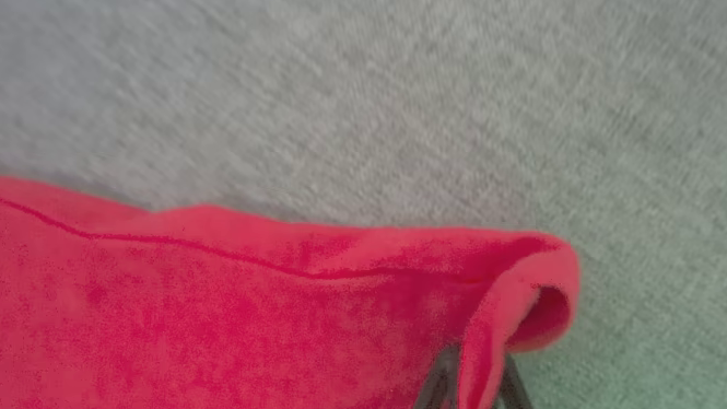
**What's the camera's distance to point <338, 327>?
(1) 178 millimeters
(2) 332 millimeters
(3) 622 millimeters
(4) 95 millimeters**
4

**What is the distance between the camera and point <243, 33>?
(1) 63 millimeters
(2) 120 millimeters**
2

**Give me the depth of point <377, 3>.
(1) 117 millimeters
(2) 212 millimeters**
1

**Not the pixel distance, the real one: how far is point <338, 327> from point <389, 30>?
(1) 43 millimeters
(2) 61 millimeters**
2

